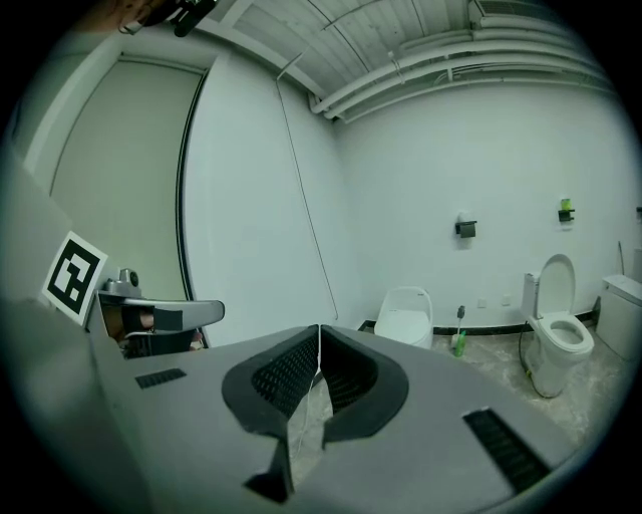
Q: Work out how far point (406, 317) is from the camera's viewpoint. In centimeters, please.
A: Roughly 103.0 centimeters from the viewpoint.
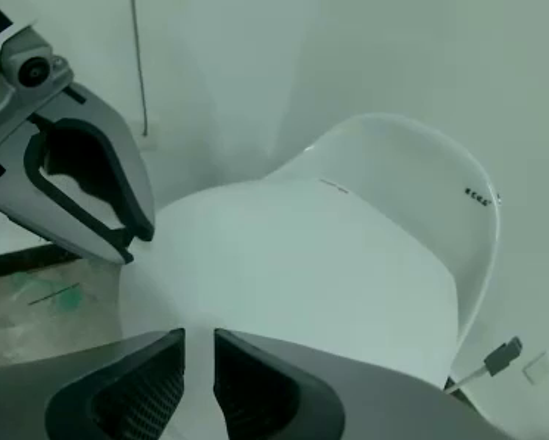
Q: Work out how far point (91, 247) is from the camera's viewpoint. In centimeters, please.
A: Roughly 9.1 centimeters from the viewpoint.
